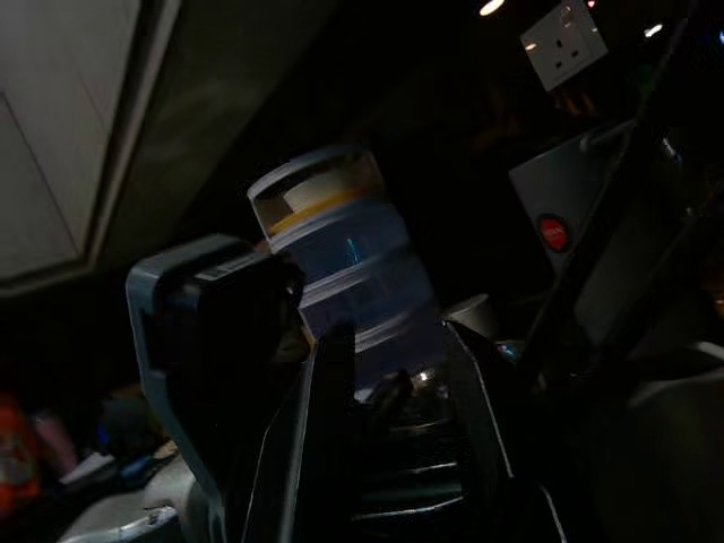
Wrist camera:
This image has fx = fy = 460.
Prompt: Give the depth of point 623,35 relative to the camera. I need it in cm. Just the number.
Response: 49.1

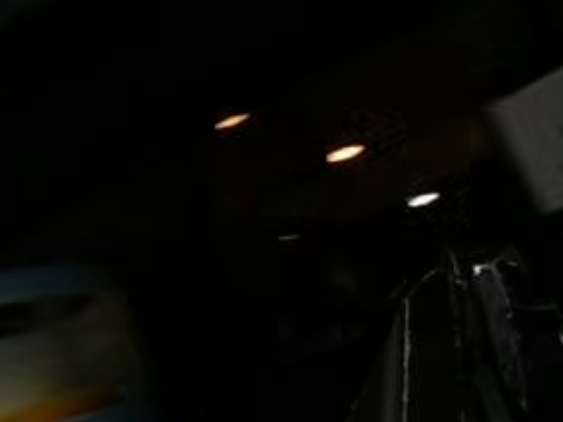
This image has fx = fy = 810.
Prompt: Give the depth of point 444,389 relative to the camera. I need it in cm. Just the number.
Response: 7.8

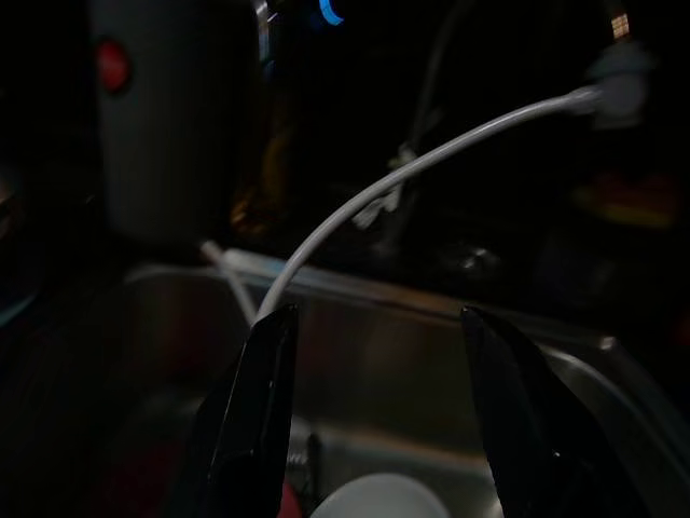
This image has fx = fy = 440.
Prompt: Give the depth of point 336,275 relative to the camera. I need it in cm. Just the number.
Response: 45.9

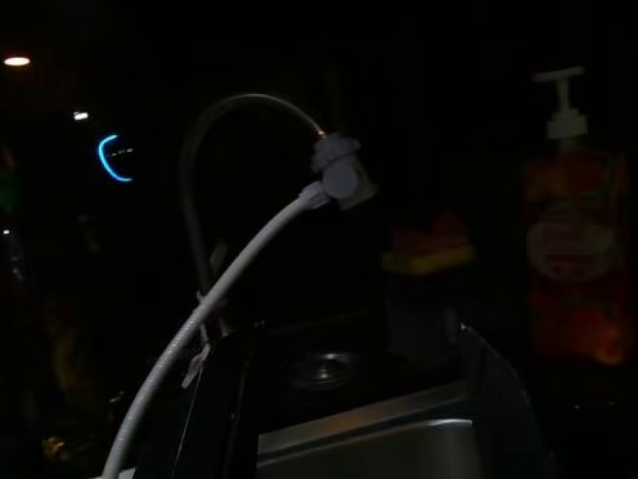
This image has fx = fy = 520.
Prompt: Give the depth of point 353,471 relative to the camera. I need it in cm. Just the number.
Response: 46.3

